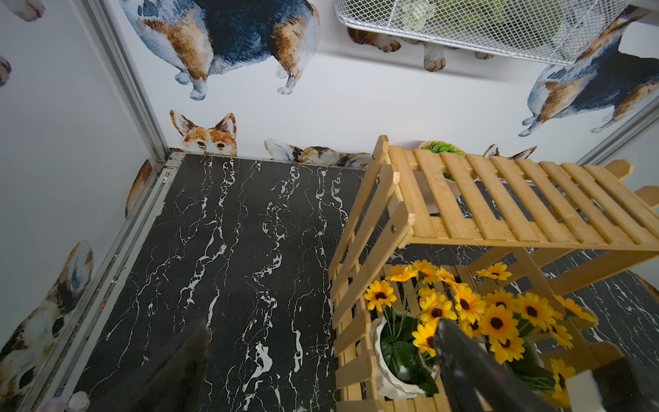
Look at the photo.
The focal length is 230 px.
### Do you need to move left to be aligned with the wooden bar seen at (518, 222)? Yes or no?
no

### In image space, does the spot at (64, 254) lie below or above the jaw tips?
above

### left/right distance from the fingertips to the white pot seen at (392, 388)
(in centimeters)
right by 8.1 centimeters

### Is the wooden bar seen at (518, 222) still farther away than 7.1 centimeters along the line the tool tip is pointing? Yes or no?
yes

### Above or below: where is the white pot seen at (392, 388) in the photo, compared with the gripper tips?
below

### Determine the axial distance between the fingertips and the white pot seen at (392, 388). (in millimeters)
approximately 83 millimeters

